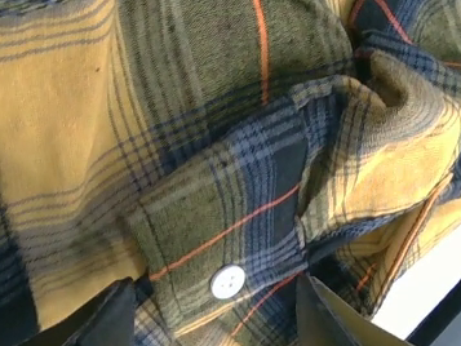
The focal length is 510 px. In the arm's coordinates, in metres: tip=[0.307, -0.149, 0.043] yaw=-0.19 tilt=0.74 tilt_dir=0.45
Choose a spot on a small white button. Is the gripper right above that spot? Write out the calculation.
Small white button: pixel (230, 279)
Spot straight below the gripper: (196, 277)
Error right in the picture ≈ 0.015 m
Error up in the picture ≈ -0.007 m
Picture right, in the arm's axes = (cos(yaw), sin(yaw)) = (cos(-0.19), sin(-0.19)) = (0.982, -0.189)
Picture up, in the arm's axes = (-sin(yaw), cos(yaw)) = (0.189, 0.982)
Move = error right * picture right + error up * picture up = 0.015 * (0.982, -0.189) + (-0.007) * (0.189, 0.982) = (0.013, -0.010) m
Goal = tip + move = (0.307, -0.149) + (0.013, -0.010) = (0.320, -0.159) m
Length of the move = sqrt(0.013^2 + (-0.010)^2) = 0.016 m
Lined up (within 0.02 m)? 0.016 < 0.02, so yes
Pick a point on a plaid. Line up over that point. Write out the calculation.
Plaid: pixel (158, 101)
Spot straight below the gripper: (196, 277)
Error right in the picture ≈ -0.005 m
Error up in the picture ≈ 0.053 m
Picture right, in the arm's axes = (cos(yaw), sin(yaw)) = (cos(-0.19), sin(-0.19)) = (0.982, -0.189)
Picture up, in the arm's axes = (-sin(yaw), cos(yaw)) = (0.189, 0.982)
Move = error right * picture right + error up * picture up = -0.005 * (0.982, -0.189) + 0.053 * (0.189, 0.982) = (0.005, 0.053) m
Goal = tip + move = (0.307, -0.149) + (0.005, 0.053) = (0.312, -0.096) m
Length of the move = sqrt(0.005^2 + 0.053^2) = 0.053 m
Lined up already (within 0.02 m)? 0.053 >= 0.02, so no
